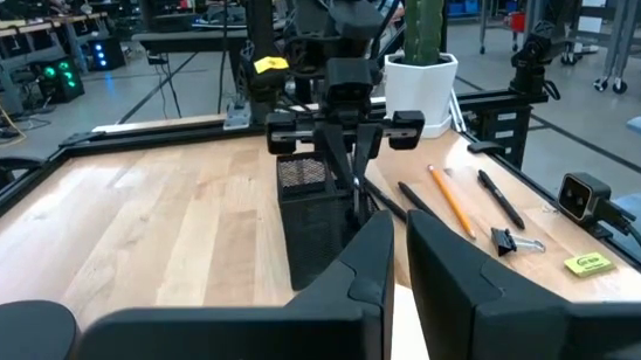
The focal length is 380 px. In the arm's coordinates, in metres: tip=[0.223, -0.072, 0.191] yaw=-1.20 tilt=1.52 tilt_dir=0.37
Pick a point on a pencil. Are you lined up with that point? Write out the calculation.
Pencil: at (463, 217)
Going straight down, the gripper lands: below the picture
Gap right in the picture ≈ 0.107 m
Gap up in the picture ≈ 0.296 m
Picture right, in the arm's axes = (cos(yaw), sin(yaw)) = (cos(-1.20), sin(-1.20)) = (0.362, -0.932)
Picture up, in the arm's axes = (-sin(yaw), cos(yaw)) = (0.932, 0.362)
Move = gap right × picture right + gap up × picture up = 0.107 × (0.362, -0.932) + 0.296 × (0.932, 0.362) = (0.315, 0.007) m
Goal = tip + move = (0.223, -0.072) + (0.315, 0.007) = (0.538, -0.065) m
Length of the move = √(0.315² + 0.007²) = 0.315 m
Lined up (within 0.02 m)? 0.315 ≥ 0.02, so no
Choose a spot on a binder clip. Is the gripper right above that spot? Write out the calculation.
Binder clip: at (510, 243)
Going straight down, the gripper lands: below the picture
Gap right in the picture ≈ 0.141 m
Gap up in the picture ≈ 0.237 m
Picture right, in the arm's axes = (cos(yaw), sin(yaw)) = (cos(-1.20), sin(-1.20)) = (0.362, -0.932)
Picture up, in the arm's axes = (-sin(yaw), cos(yaw)) = (0.932, 0.362)
Move = gap right × picture right + gap up × picture up = 0.141 × (0.362, -0.932) + 0.237 × (0.932, 0.362) = (0.272, -0.046) m
Goal = tip + move = (0.223, -0.072) + (0.272, -0.046) = (0.495, -0.118) m
Length of the move = √(0.272² + (-0.046)²) = 0.276 m
Lined up (within 0.02 m)? 0.276 ≥ 0.02, so no
